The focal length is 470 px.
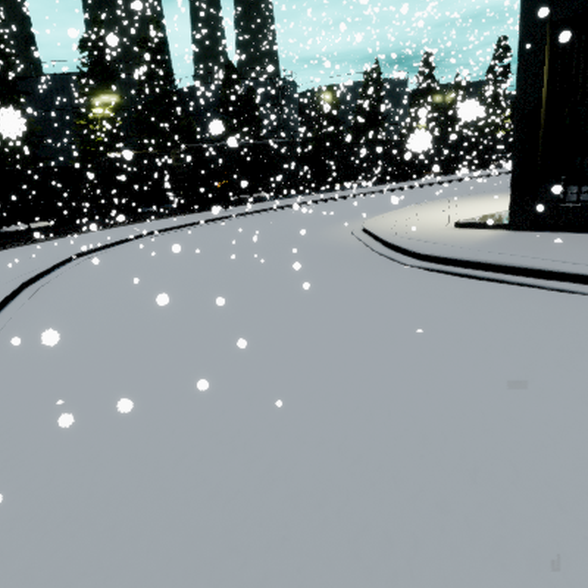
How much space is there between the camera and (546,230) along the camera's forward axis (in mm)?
13969

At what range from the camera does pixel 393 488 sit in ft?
12.8

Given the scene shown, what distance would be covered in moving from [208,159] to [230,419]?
34.2 meters

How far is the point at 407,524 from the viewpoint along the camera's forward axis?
3515mm

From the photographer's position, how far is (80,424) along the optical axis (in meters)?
5.12

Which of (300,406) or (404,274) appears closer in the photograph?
(300,406)

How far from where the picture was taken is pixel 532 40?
515 inches

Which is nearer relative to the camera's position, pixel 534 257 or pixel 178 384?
pixel 178 384

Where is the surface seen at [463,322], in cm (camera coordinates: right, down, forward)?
(262, 47, 778)

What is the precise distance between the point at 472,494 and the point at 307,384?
7.99 ft

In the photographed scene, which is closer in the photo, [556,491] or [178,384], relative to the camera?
[556,491]

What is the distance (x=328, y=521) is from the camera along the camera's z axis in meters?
3.54

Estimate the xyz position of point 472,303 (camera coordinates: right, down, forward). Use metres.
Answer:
(3.09, 0.19, 8.75)

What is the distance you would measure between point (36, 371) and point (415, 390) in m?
5.45

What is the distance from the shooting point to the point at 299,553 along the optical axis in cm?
325

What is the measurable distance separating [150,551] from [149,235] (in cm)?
2250

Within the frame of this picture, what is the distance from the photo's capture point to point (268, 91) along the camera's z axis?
5886 centimetres

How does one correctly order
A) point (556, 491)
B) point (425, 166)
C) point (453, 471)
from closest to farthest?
point (556, 491) < point (453, 471) < point (425, 166)

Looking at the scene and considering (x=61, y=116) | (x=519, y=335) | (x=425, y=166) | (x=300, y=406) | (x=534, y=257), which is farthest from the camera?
(x=425, y=166)

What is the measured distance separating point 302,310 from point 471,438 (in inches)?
188

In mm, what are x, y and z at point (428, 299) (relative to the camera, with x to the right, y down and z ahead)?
(2463, 115, 9186)

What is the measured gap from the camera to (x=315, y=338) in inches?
293

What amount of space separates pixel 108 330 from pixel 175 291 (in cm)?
289
